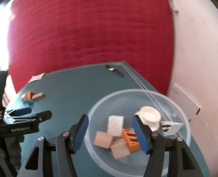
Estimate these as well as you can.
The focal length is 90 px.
**The white wedge at x=171, y=127 is how far from the camera? Use inches.**
5.3

**The white cap at x=149, y=115 is how far from the camera? Use inches.**
7.1

**The orange wedge at x=131, y=138 is how far from the camera? Use inches.**
5.3

**The red quilted cloth at x=92, y=36 is how far from the camera? Use inches.**
21.6

**Pixel x=83, y=49 is how far from the camera? Use inches.**
23.1

